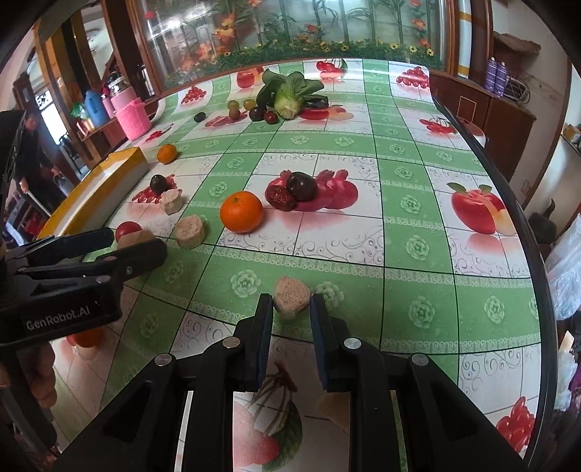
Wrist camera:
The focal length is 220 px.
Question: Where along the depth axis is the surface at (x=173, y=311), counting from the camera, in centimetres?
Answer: 14.7cm.

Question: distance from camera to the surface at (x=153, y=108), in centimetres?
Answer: That's 114.5cm.

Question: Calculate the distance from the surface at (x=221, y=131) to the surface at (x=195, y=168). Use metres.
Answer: Best guess: 0.111m.

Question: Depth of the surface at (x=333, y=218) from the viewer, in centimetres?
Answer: Looks like 18.3cm.

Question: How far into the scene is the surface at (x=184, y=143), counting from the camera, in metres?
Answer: 0.334m from the camera.

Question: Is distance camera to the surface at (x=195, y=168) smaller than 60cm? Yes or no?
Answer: yes

